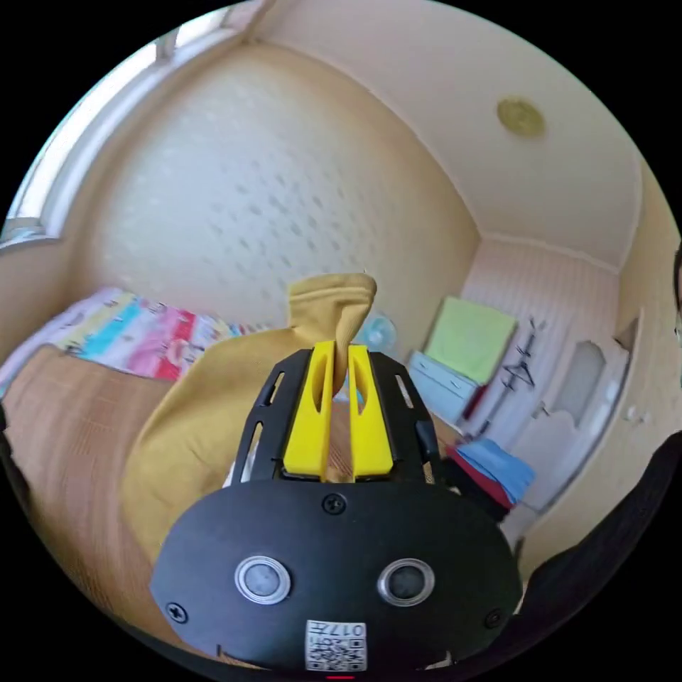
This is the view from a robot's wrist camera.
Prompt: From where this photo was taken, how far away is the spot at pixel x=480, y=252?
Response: That's 227.3 cm.

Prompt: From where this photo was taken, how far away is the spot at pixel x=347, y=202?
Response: That's 130.0 cm.

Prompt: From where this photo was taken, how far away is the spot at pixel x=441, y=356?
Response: That's 225.4 cm.

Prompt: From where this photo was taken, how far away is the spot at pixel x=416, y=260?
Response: That's 186.7 cm.

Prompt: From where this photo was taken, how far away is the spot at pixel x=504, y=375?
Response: That's 183.6 cm.

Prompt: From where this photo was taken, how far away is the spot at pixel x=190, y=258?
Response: That's 94.7 cm.

